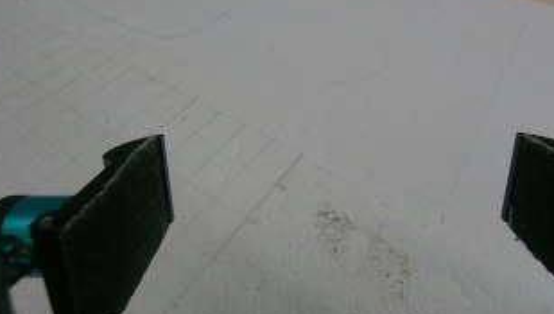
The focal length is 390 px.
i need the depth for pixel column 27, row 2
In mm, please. Depth: 324 mm.
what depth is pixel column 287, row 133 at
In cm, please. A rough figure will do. Roughly 22 cm.
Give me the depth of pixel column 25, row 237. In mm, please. I'd say 72 mm.
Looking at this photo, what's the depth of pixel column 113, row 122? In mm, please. About 228 mm.
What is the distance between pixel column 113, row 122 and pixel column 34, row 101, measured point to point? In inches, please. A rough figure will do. Roughly 2 in in a straight line.
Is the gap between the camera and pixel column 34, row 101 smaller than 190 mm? No
